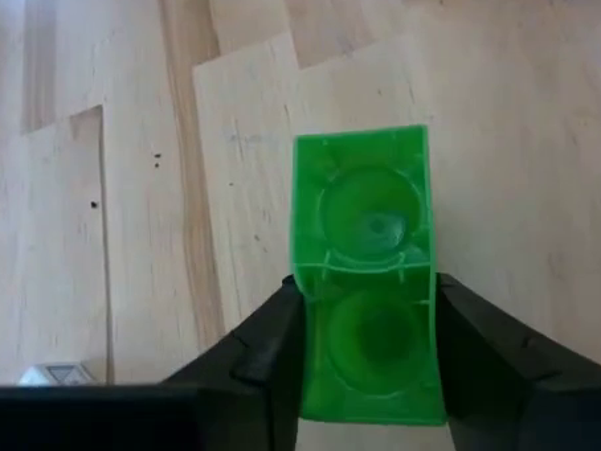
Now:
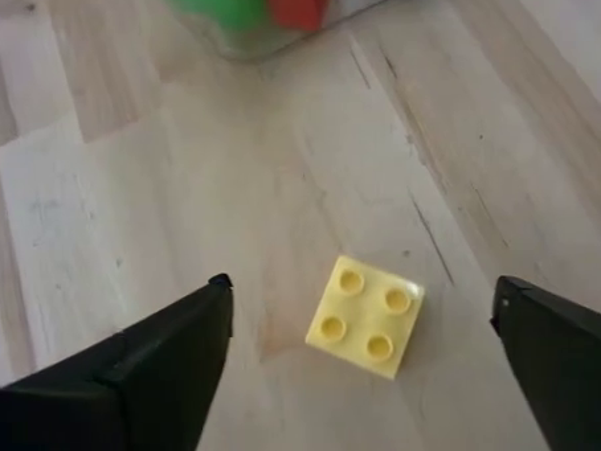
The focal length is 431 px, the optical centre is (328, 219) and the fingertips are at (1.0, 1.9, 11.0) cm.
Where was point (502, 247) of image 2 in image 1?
out of view
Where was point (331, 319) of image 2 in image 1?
out of view
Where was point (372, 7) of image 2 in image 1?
out of view
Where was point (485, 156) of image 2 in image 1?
out of view
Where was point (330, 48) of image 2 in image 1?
out of view
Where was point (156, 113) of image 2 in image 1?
[397, 38]
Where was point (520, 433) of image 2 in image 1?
out of view
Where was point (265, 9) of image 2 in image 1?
out of view
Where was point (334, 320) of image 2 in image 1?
out of view
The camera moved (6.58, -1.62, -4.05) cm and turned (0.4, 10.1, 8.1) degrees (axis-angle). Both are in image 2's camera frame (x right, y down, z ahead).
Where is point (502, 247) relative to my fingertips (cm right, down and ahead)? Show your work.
Same point in image 1: out of view, so can't triangulate
Depth ≈ 15.7 cm
Right of the camera = (x - centre x) · depth / focal length = (502 - 328) · 15.7 / 431 = 6.3 cm
Down from the camera = (y - centre y) · depth / focal length = (247 - 219) · 15.7 / 431 = 1.0 cm
From the fingertips = (right, down, depth) - fingertips = (6.3, 1.0, 15.7) - (1.0, 1.9, 11.0) = (5.3, -0.9, 4.7) cm
Between the fingers? no
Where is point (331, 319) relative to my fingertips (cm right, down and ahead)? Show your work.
Same point in image 1: out of view, so can't triangulate
Depth ≈ 14.0 cm
Right of the camera = (x - centre x) · depth / focal length = (331 - 328) · 14.0 / 431 = 0.1 cm
Down from the camera = (y - centre y) · depth / focal length = (319 - 219) · 14.0 / 431 = 3.2 cm
From the fingertips = (right, down, depth) - fingertips = (0.1, 3.2, 14.0) - (1.0, 1.9, 11.0) = (-0.9, 1.3, 3.0) cm
Between the fingers? no
